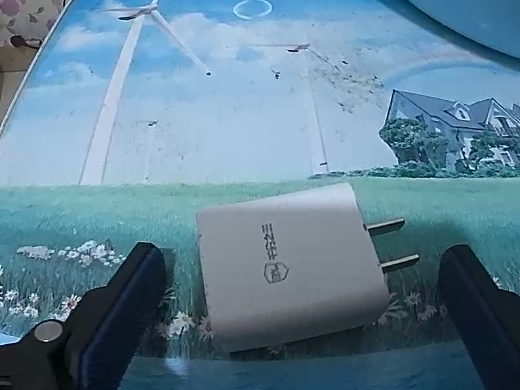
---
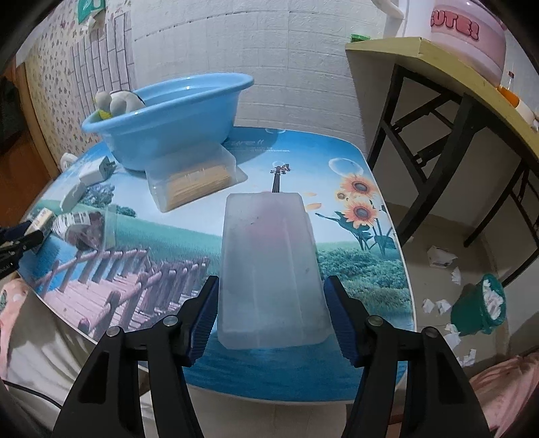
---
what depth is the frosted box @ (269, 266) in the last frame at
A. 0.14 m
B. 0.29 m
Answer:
A
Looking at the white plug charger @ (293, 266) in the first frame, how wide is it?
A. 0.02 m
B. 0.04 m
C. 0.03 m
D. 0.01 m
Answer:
B
